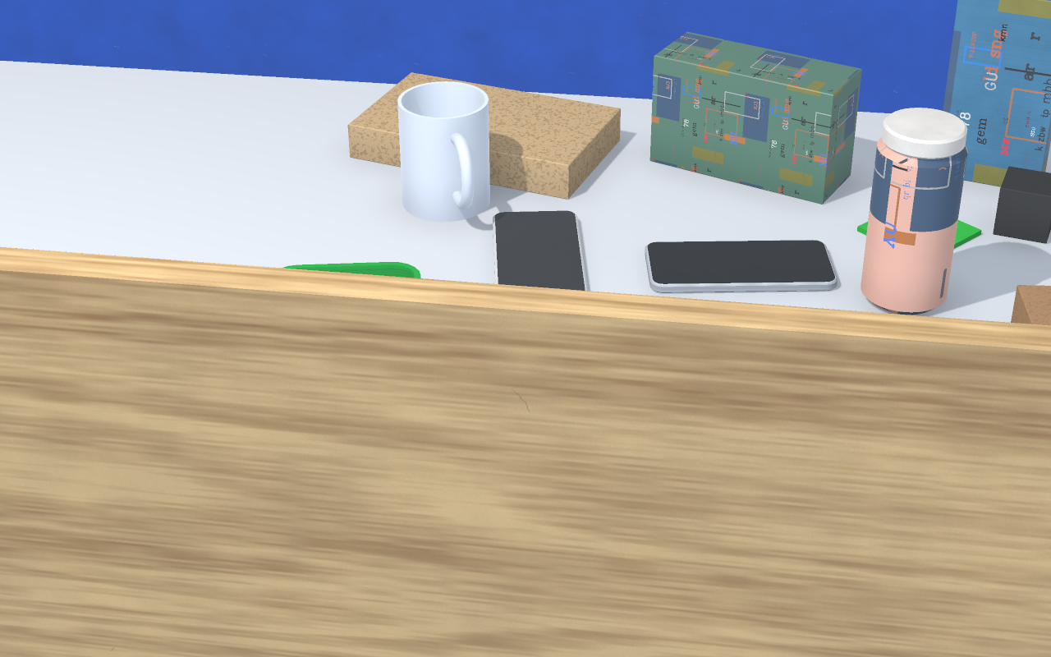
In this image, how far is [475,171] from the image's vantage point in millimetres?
1430

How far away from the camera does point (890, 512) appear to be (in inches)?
29.30

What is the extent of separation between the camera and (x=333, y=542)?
2.635ft

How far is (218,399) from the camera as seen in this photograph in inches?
30.28

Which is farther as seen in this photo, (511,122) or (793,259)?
(511,122)

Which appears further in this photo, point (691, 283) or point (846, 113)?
point (846, 113)

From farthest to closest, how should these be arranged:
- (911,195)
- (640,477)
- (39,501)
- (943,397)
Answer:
(911,195), (39,501), (640,477), (943,397)

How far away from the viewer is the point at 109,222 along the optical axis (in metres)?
1.444

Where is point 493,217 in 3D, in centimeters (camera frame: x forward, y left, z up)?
(143.3, 2.7, 9.4)

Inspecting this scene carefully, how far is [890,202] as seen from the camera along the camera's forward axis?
1.264 metres

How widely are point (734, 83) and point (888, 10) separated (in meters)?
0.352

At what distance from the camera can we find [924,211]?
1.256 meters

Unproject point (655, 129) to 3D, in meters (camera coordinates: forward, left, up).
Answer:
(1.519, -0.116, 0.178)

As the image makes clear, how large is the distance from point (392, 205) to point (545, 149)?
0.469 feet

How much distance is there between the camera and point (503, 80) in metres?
1.835

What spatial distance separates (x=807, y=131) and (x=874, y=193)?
0.175m

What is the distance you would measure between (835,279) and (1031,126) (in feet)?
0.841
